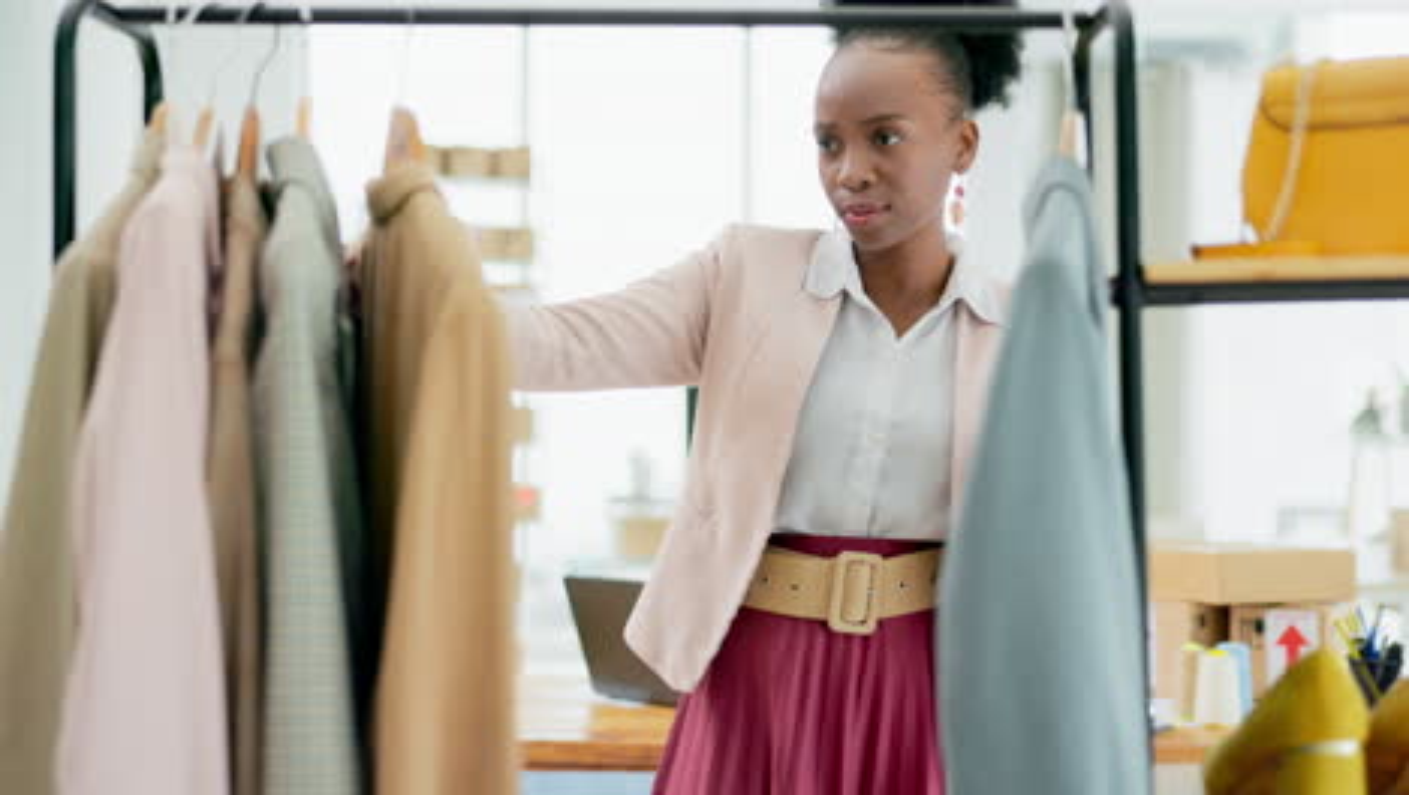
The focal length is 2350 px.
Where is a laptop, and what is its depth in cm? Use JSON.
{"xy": [609, 639], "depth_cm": 389.4}
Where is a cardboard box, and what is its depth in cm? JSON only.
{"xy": [1250, 573], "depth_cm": 400.3}
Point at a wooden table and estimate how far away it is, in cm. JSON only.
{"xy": [645, 733], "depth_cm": 368.4}
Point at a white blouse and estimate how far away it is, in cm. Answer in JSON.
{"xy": [877, 414], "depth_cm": 276.8}
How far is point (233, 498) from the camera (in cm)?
226.0
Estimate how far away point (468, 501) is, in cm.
226.0
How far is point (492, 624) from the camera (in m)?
2.253
